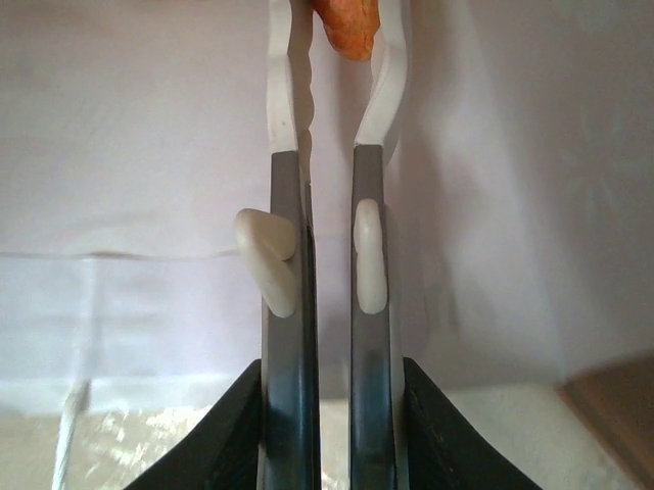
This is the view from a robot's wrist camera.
**How far into the scene is the spot at pixel (x=266, y=249), counting from the camera (centimetres)? Round it. Tell me briefly.**
I'd estimate 8 cm.

**How far into the scene is the spot at pixel (x=567, y=163), counting from the camera (centimetres)? Round it. Tell me briefly.**
Looks like 19 cm.

**The spot at pixel (x=445, y=250) and the spot at pixel (x=567, y=163): distance (centimetres)? Round it. Tell me briefly.**
Around 7 cm.

**The spot at pixel (x=108, y=363) to the spot at pixel (x=266, y=249), how far (centimetres)? Round it. Tell me briefly.**
I get 15 cm.

